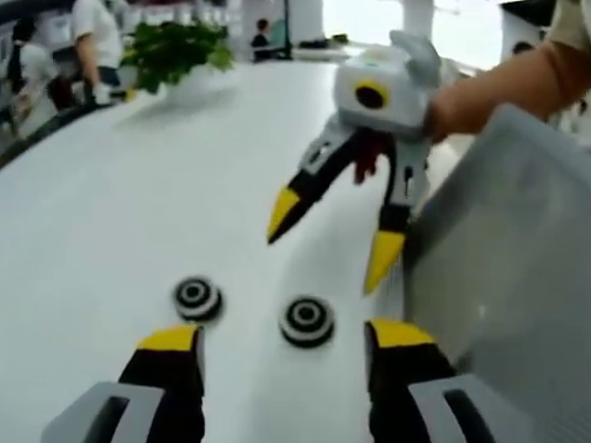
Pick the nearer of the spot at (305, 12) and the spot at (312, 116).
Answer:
The spot at (312, 116).
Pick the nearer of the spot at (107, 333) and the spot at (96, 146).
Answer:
The spot at (107, 333).
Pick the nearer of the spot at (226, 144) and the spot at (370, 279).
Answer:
The spot at (370, 279).
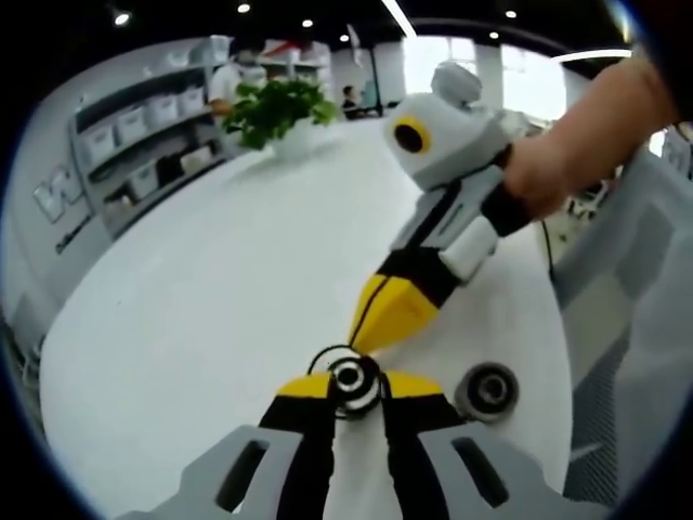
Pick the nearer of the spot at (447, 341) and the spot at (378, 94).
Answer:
The spot at (447, 341).
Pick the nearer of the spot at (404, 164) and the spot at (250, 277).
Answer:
The spot at (404, 164).
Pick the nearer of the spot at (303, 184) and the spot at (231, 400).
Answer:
The spot at (231, 400).
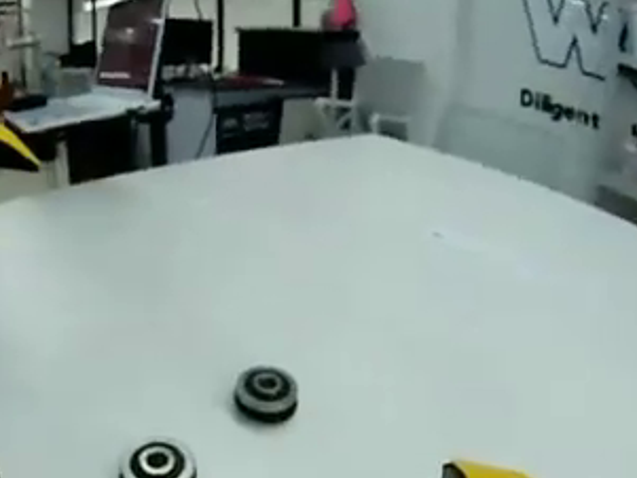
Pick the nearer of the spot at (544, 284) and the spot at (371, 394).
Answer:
The spot at (371, 394).
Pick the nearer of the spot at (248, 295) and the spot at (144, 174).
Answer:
The spot at (248, 295).
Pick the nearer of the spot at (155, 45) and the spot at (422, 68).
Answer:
The spot at (155, 45).
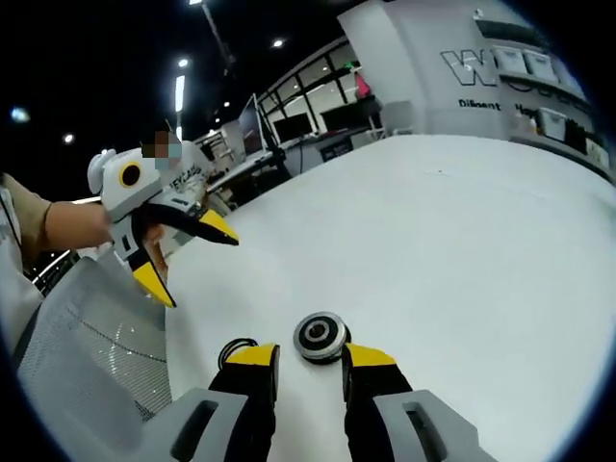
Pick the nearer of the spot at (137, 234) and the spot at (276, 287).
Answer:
The spot at (137, 234).
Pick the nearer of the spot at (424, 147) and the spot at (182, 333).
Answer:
The spot at (182, 333).
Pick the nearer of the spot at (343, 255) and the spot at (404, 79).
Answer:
The spot at (343, 255).
